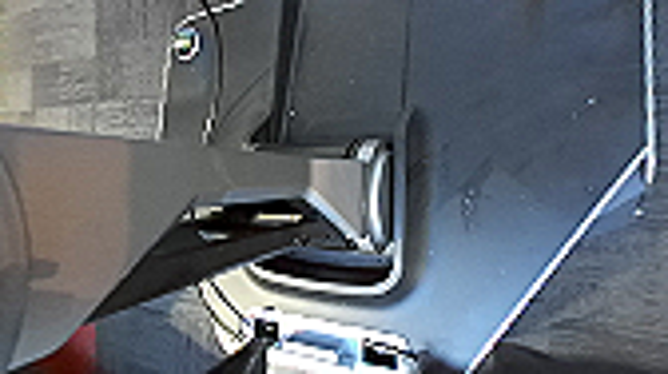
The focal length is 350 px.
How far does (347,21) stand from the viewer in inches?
20.44

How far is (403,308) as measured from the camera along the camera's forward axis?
0.408 m

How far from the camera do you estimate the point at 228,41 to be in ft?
1.816

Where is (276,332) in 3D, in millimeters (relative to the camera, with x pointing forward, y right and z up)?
(471, -65, -193)

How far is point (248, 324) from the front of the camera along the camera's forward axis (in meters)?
0.490

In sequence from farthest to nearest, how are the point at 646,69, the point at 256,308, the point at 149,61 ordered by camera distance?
the point at 149,61
the point at 256,308
the point at 646,69

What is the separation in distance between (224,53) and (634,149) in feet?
1.777

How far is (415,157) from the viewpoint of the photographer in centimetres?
41.8

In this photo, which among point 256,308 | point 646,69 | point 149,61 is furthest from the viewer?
point 149,61

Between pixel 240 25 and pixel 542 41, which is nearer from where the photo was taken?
pixel 542 41

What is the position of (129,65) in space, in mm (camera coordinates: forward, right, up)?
(985, -557, 355)

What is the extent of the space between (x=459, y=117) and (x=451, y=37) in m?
0.098

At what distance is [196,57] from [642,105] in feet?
1.936

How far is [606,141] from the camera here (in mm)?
342

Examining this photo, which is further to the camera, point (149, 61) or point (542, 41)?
point (149, 61)

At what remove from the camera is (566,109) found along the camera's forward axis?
1.173 feet

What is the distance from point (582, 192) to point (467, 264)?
134mm

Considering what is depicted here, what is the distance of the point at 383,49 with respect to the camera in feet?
1.607

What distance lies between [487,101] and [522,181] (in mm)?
97

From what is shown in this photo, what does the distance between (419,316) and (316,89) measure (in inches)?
13.59

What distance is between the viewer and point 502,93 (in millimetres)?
384

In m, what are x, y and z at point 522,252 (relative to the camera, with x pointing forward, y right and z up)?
(0.364, 0.209, -0.066)

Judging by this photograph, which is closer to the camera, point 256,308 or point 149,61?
point 256,308
